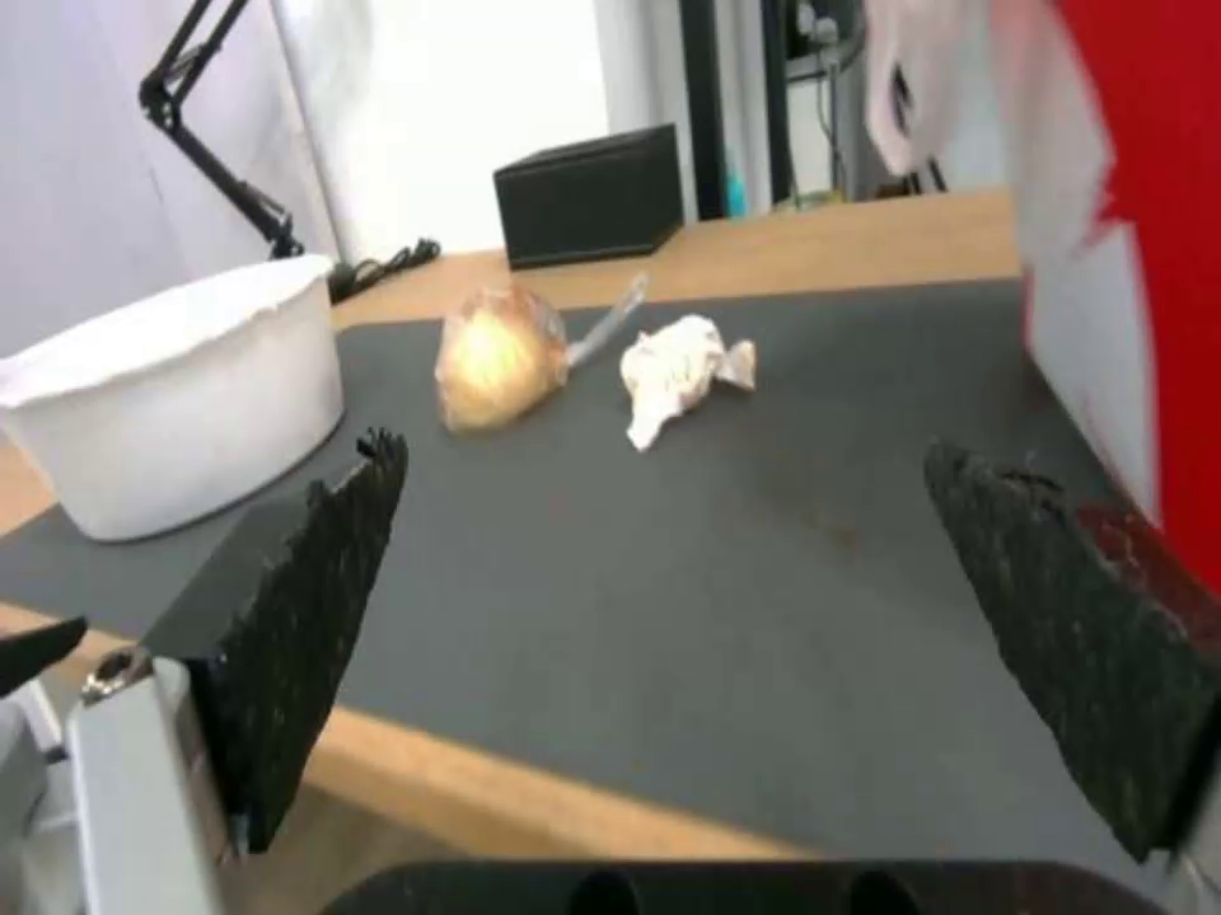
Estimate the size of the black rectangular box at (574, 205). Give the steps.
Actual span ≈ 22.2 cm
Edge pixels: (502, 220), (679, 184)
Span in the image = √((679 - 502)² + (220 - 184)²) = 181 px
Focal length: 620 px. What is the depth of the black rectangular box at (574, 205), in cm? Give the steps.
Distance from the camera = focal length × actual span / span in the image = 620 × 22.2 / 181 = 76.0 cm
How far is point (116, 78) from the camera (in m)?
1.088
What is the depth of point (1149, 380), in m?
0.176
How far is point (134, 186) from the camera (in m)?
1.123
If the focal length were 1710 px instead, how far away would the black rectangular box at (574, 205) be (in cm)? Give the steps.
Distance from the camera = focal length × actual span / span in the image = 1710 × 22.2 / 181 = 209.7 cm
